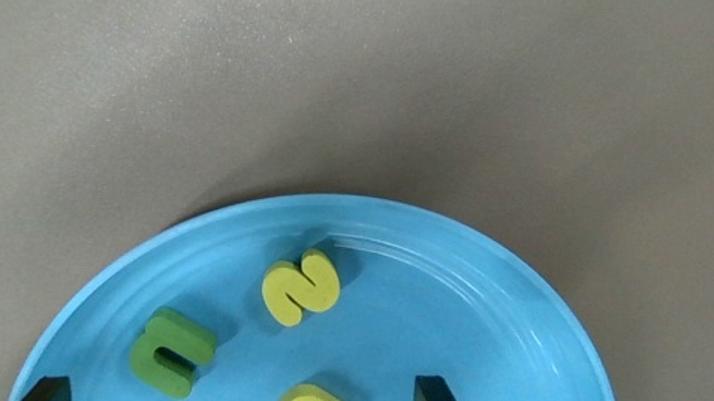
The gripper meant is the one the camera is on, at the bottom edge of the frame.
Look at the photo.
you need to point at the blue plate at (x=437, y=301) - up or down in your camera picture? up
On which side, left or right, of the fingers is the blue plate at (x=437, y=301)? right
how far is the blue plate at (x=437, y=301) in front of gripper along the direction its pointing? 0.028 meters
